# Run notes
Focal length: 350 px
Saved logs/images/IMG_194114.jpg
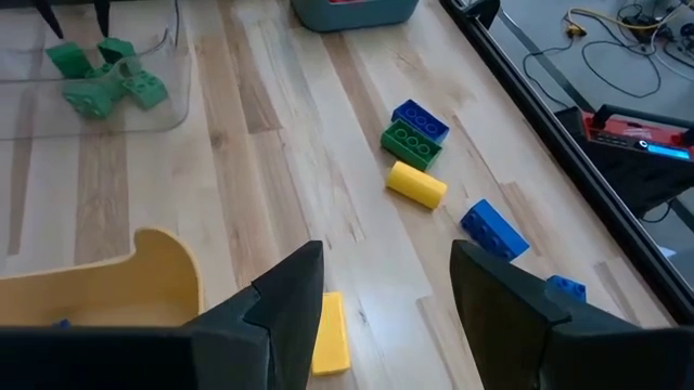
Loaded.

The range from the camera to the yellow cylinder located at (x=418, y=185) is 37.0 centimeters.
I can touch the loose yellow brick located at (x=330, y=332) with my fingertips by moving 2.8 centimeters left, 14.3 centimeters down and 12.8 centimeters forward.
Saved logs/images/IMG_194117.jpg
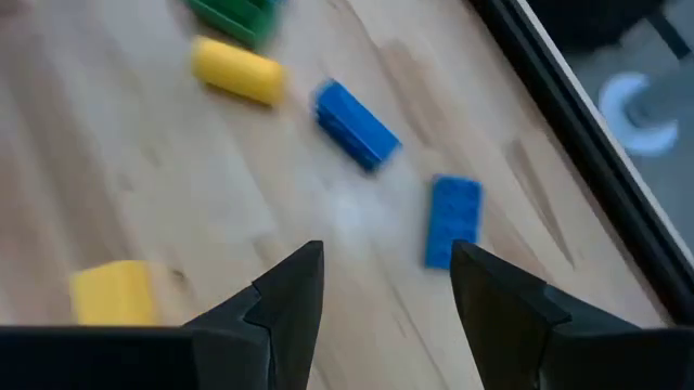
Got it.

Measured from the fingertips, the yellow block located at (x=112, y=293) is 18.3 centimeters away.
